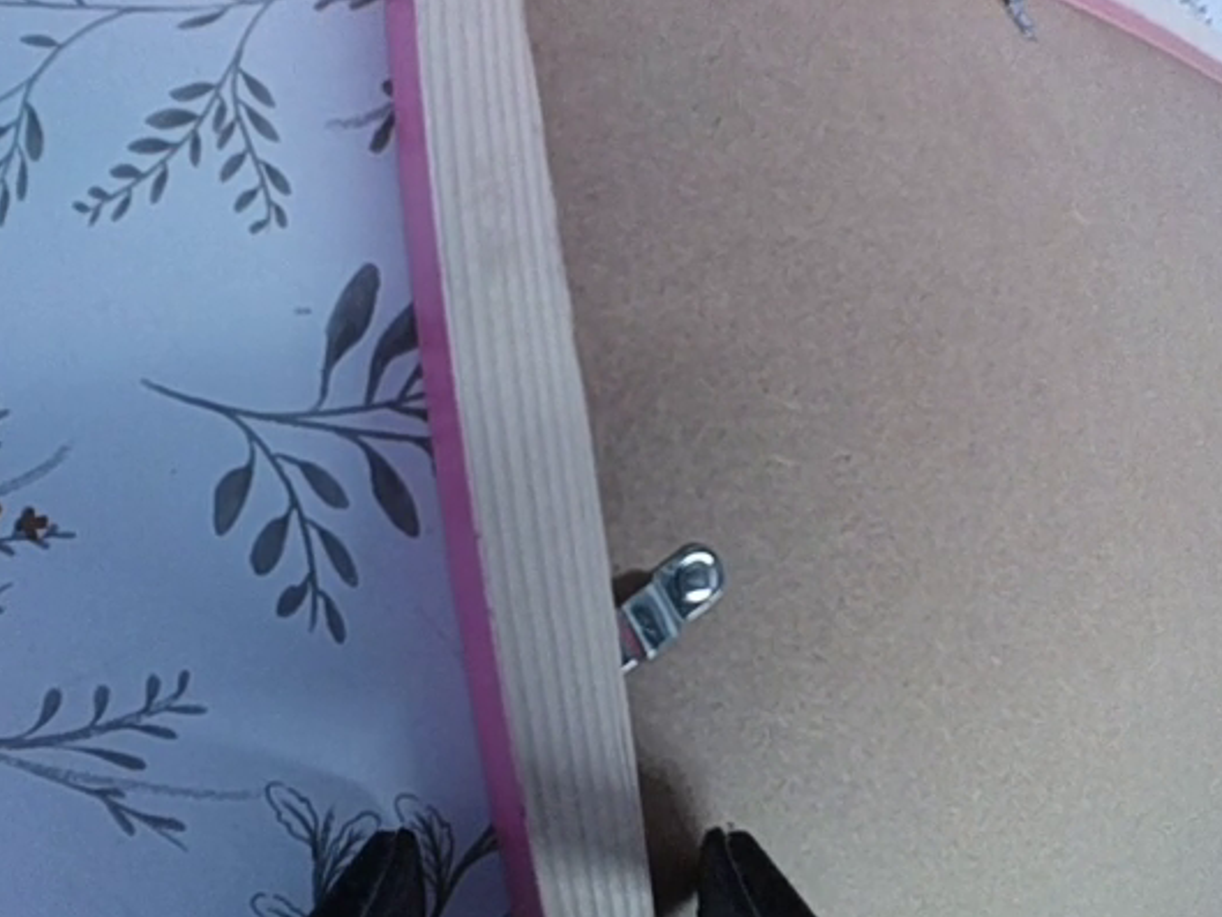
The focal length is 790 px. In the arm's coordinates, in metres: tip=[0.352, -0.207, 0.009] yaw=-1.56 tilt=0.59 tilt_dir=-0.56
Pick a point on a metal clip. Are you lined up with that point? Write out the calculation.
Metal clip: pixel (687, 585)
Where the gripper would land: (561, 868)
Offset right in the image ~ 0.019 m
Offset up in the image ~ 0.037 m
Image right, in the arm's axes = (cos(yaw), sin(yaw)) = (cos(-1.56), sin(-1.56)) = (0.011, -1.000)
Image up, in the arm's axes = (-sin(yaw), cos(yaw)) = (1.000, 0.011)
Move = offset right * image right + offset up * image up = 0.019 * (0.011, -1.000) + 0.037 * (1.000, 0.011) = (0.037, -0.019) m
New position = tip + move = (0.352, -0.207) + (0.037, -0.019) = (0.389, -0.226) m
Distance to move = sqrt(0.037**2 + (-0.019)**2) = 0.042 m
Lined up (within 0.02 m)? 0.042 >= 0.02, so no
